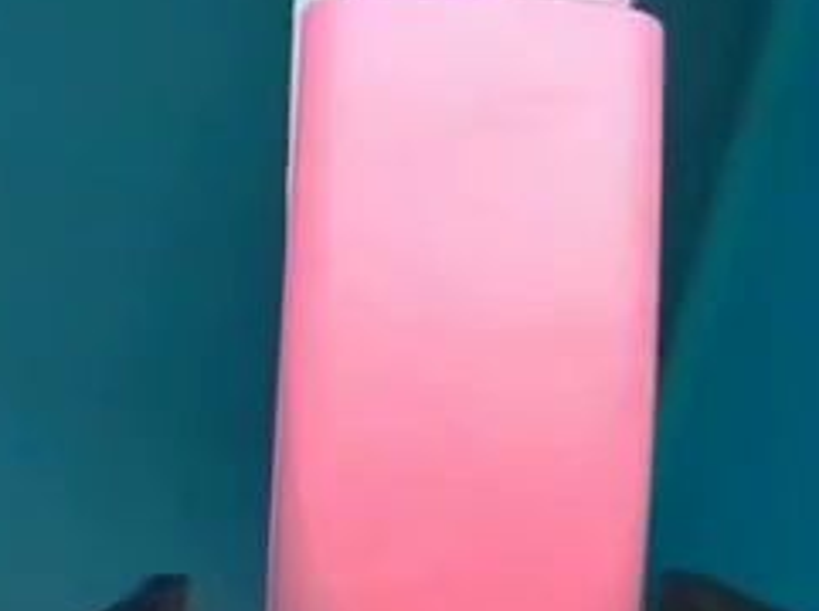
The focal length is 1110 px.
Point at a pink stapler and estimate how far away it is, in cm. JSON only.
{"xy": [477, 89], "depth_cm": 9.4}
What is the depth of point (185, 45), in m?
0.15
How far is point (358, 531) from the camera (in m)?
0.09
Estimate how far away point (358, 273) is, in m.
0.09
